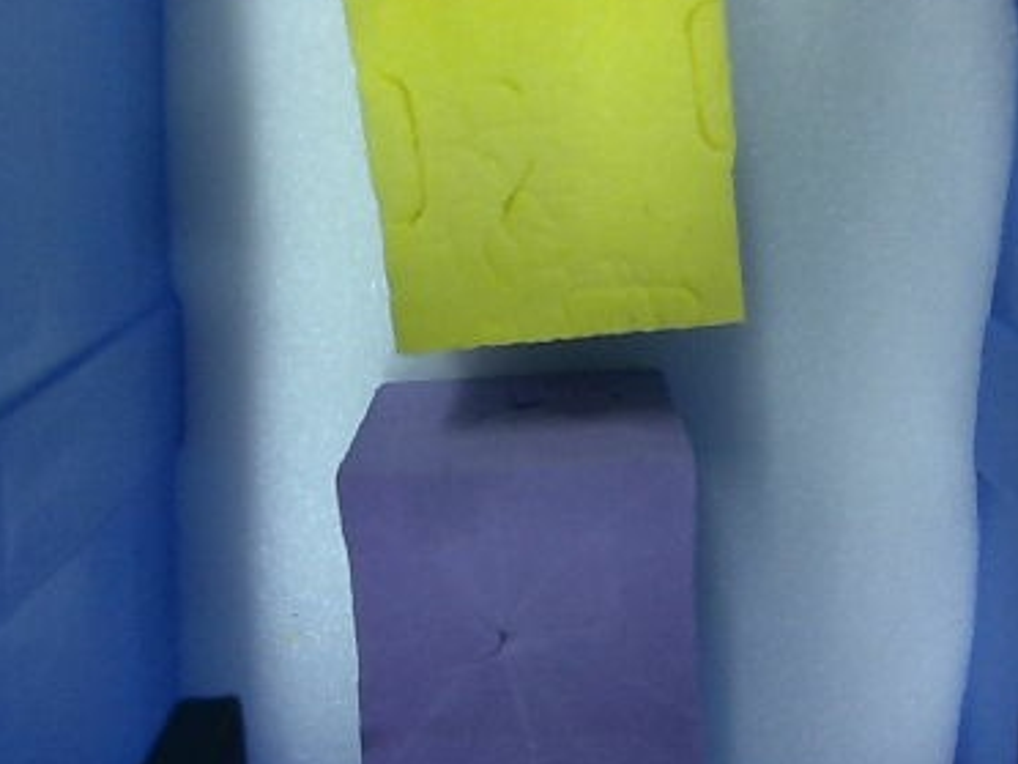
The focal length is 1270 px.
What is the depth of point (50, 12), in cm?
21.0
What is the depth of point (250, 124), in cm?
26.2
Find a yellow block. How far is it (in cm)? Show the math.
Position in the image: (545, 138)
Edges: (367, 160), (731, 124)
Size in the image = sqrt((731 - 367)^2 + (160 - 124)^2) = 366 px
True size: about 5.8 cm
Distance = focal length * true size / size in the image = 1270 * 5.8 / 366 = 20.1 cm
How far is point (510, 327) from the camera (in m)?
0.207
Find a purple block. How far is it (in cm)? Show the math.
Position in the image: (518, 631)
Edges: (353, 592), (693, 583)
Size in the image = sqrt((693 - 353)^2 + (592 - 583)^2) = 340 px
True size: about 5.7 cm
Distance = focal length * true size / size in the image = 1270 * 5.7 / 340 = 21.3 cm
